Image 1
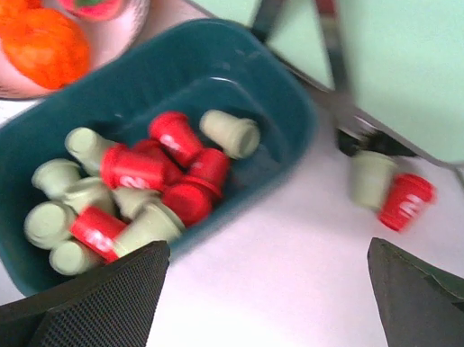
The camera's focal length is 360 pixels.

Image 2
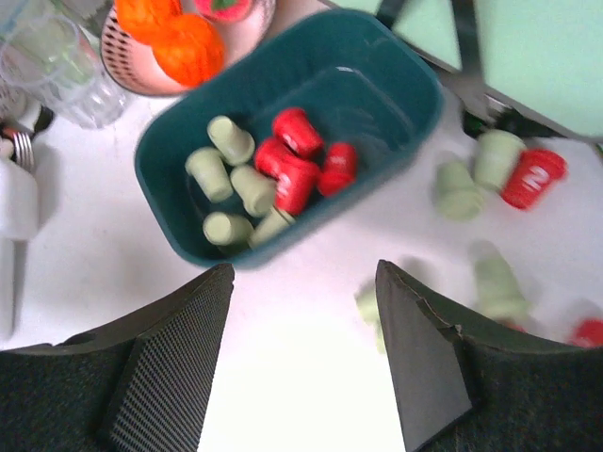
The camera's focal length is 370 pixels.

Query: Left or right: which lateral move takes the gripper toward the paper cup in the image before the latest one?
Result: left
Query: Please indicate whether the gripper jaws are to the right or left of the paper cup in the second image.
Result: right
